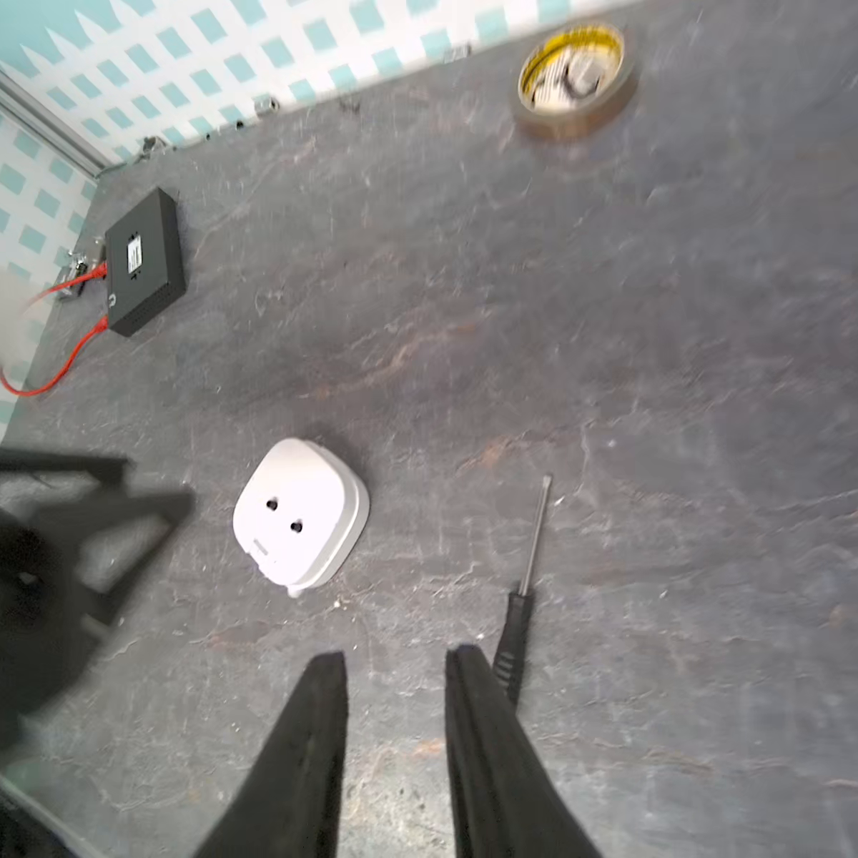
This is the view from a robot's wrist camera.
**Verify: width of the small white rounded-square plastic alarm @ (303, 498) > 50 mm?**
Yes

